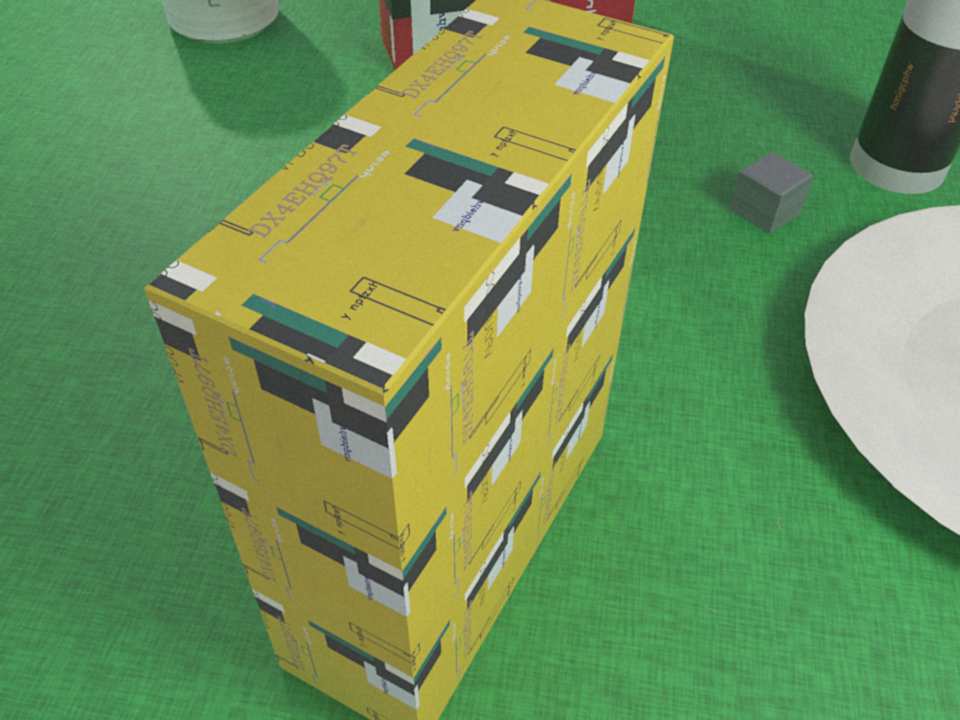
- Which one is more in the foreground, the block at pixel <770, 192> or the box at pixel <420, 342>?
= box
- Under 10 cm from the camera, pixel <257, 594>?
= no
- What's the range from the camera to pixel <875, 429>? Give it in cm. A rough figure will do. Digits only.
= 41
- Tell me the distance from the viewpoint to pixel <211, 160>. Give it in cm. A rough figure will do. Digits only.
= 56
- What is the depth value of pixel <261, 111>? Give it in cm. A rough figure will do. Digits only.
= 60
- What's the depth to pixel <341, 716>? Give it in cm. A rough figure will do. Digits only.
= 34
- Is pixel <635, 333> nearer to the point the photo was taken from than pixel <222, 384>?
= no
